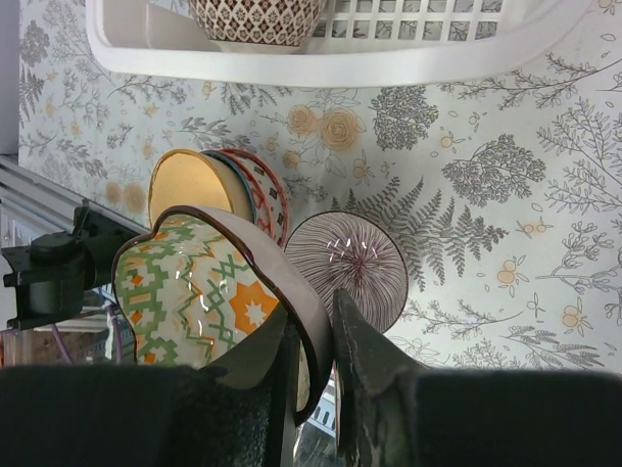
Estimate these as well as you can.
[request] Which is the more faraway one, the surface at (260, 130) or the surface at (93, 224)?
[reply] The surface at (93, 224)
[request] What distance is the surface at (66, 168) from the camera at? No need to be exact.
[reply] Around 22 inches
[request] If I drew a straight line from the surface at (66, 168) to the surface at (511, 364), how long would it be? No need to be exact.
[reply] Around 24 inches
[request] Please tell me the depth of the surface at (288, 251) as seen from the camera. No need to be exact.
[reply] Around 14 inches
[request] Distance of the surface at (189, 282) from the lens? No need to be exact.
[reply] Around 7 inches
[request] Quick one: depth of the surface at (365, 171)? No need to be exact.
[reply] Around 15 inches
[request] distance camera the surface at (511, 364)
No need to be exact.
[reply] Around 13 inches
